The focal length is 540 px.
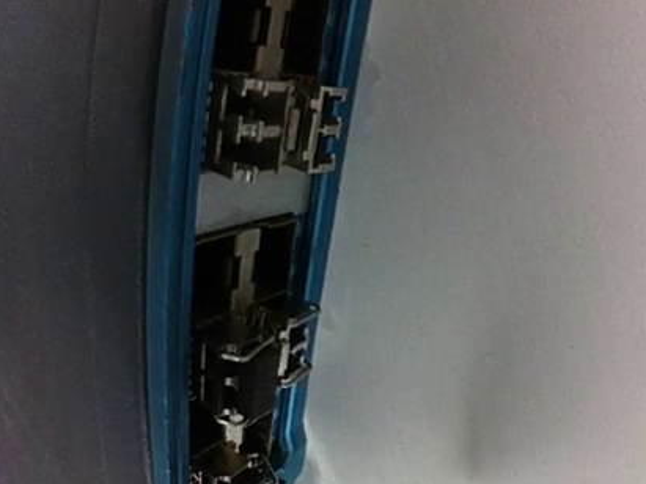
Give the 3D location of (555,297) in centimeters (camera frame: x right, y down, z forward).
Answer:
(3.8, 0.9, 8.2)

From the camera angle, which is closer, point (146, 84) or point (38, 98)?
point (146, 84)

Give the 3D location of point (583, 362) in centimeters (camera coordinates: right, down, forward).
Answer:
(4.3, 2.0, 8.1)

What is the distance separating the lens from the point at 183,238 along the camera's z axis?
72 mm

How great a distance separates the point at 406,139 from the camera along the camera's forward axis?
0.093 meters

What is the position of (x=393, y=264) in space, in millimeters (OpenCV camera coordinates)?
(13, 4, 99)

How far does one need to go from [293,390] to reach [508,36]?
0.269ft

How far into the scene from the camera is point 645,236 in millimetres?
71

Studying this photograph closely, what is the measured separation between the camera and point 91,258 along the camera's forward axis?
8.2 cm

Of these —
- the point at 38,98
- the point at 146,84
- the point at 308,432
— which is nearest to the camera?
the point at 146,84

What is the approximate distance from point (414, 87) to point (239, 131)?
0.036 meters

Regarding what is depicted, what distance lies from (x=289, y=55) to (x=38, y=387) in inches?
3.69

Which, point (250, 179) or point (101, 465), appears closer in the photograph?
point (250, 179)

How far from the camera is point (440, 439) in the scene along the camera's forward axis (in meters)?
0.100

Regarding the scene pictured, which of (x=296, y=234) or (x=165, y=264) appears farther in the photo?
(x=296, y=234)

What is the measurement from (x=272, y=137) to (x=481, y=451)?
6.9 centimetres

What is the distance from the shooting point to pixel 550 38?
0.244 feet

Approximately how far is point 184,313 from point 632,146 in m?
0.070

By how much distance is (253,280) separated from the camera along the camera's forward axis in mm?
92

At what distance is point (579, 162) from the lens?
0.076 metres

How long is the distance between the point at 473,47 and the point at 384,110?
20mm

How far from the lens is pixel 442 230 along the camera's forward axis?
0.302 ft

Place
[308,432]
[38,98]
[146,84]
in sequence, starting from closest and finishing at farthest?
[146,84] → [38,98] → [308,432]
